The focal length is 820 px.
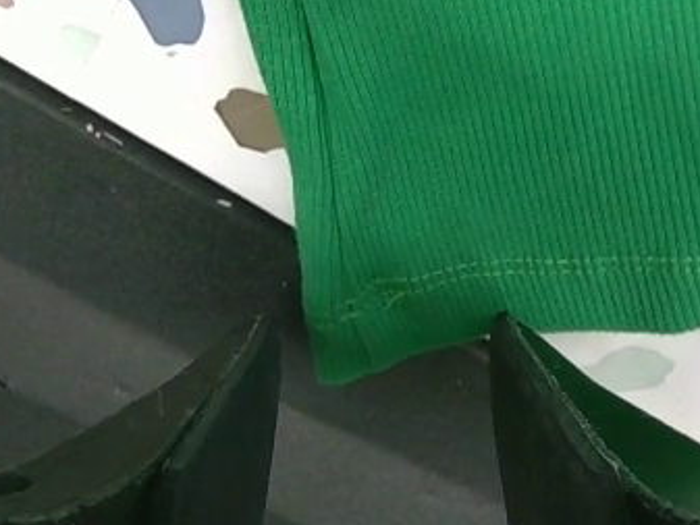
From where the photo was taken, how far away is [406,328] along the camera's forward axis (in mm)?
150

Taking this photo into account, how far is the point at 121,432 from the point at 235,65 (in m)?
0.068

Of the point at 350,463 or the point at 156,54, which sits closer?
the point at 156,54

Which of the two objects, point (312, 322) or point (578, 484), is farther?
point (312, 322)

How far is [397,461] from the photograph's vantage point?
17.9 centimetres

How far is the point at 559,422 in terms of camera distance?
0.093 meters

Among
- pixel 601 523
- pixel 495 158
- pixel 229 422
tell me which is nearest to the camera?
pixel 601 523

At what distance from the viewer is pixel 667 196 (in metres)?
0.128

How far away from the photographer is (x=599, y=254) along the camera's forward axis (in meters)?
0.136

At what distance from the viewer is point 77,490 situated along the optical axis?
7.4 cm

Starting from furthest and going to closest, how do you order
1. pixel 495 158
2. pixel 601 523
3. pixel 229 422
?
pixel 495 158, pixel 229 422, pixel 601 523

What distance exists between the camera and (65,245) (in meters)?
0.155

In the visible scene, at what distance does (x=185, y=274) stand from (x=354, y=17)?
0.062m

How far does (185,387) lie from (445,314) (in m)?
0.056

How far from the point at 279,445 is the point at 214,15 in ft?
0.301

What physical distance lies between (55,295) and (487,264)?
0.274 feet

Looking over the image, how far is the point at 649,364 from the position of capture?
16.3 centimetres

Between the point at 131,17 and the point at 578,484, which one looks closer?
the point at 578,484

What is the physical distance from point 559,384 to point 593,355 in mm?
62

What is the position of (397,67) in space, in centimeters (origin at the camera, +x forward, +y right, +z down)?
(12.6, 0.8, -3.0)

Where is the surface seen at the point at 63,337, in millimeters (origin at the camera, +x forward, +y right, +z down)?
(167, -57, 15)

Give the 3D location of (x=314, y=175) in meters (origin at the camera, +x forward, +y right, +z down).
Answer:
(0.136, -0.006, -0.014)

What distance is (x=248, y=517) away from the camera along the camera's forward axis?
12.0 cm
